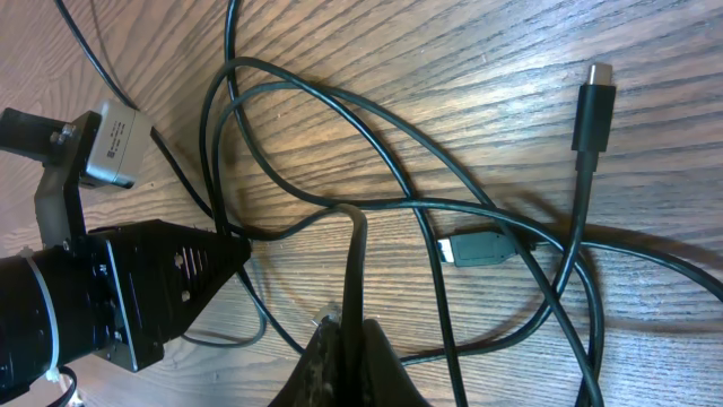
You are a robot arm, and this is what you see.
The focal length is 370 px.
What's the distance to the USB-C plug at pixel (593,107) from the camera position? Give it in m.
The camera is 0.126 meters from the USB-C plug at pixel (593,107).
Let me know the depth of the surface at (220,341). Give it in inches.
The surface at (220,341) sits about 13.4 inches away.
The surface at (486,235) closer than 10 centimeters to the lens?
no
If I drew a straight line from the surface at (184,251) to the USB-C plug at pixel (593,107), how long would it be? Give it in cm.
It comes to 20.2 centimeters.
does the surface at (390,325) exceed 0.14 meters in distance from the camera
yes
